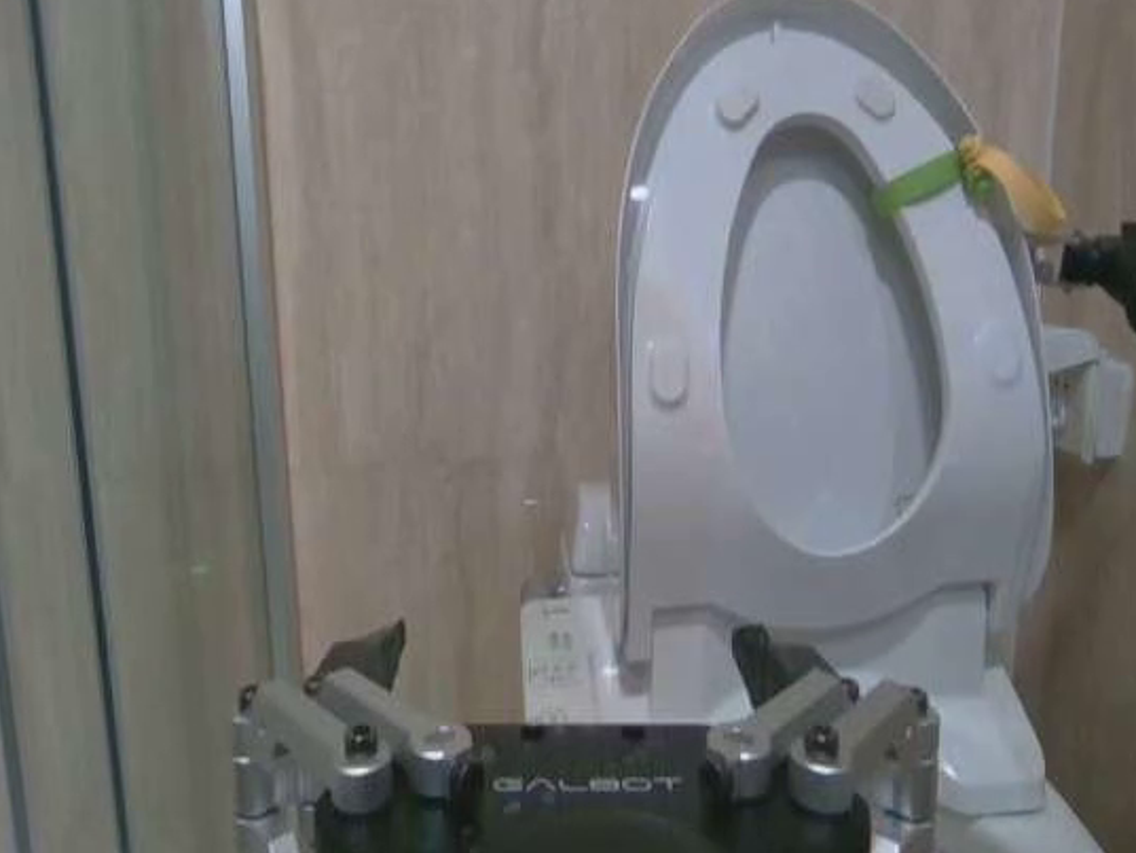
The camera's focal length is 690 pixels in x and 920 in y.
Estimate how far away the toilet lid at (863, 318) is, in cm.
59.7
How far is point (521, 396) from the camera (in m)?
0.915
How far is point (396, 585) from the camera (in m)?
0.935
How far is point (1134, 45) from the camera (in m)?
0.798
